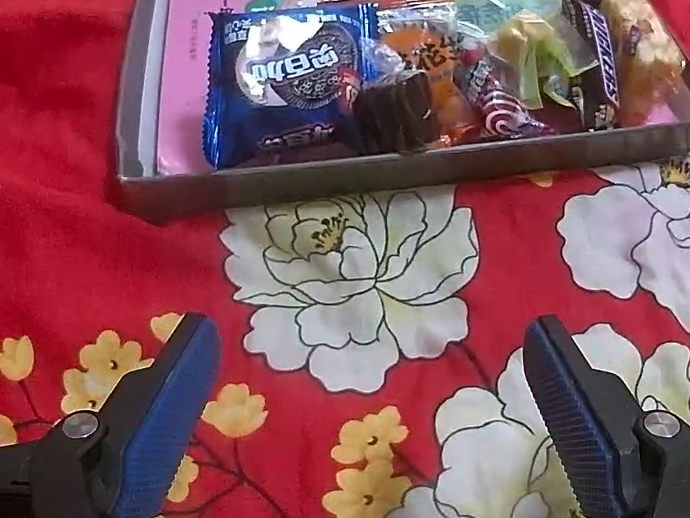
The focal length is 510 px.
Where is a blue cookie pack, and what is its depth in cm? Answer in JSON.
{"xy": [284, 71], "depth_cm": 18.7}
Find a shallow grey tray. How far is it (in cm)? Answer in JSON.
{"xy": [151, 193], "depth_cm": 18.6}
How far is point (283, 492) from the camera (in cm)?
15.1
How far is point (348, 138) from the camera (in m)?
0.198
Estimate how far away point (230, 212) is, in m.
0.204
